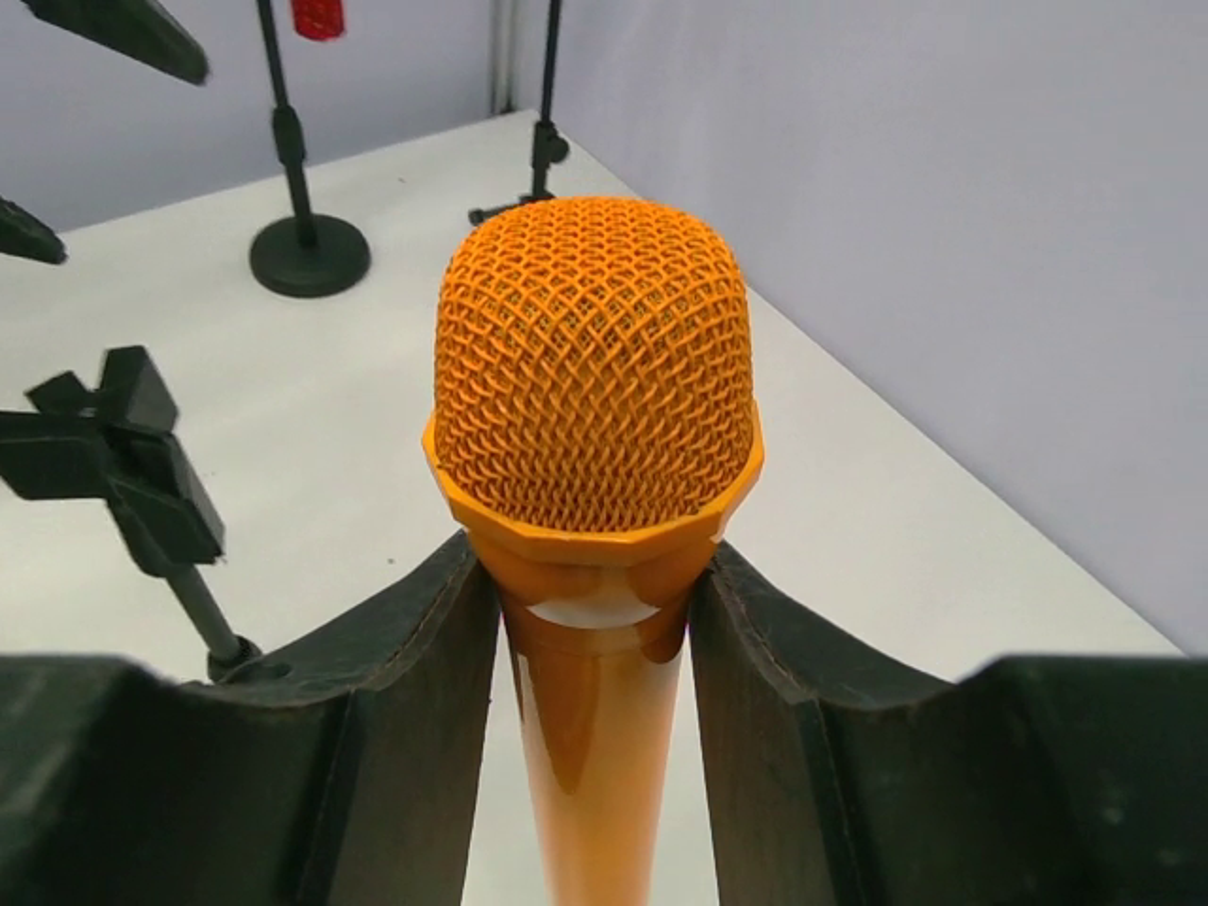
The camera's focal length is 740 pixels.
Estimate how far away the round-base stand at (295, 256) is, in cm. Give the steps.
Actual span ≈ 10.7 cm
Endpoints: (250, 256), (370, 256)
Span in pixels = 370 − 250 = 120 px
Distance = focal length × actual span ÷ span in pixels = 740 × 10.7 ÷ 120 = 66.0 cm
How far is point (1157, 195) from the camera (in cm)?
47.1
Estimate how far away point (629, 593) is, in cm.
10.6
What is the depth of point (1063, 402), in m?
0.577
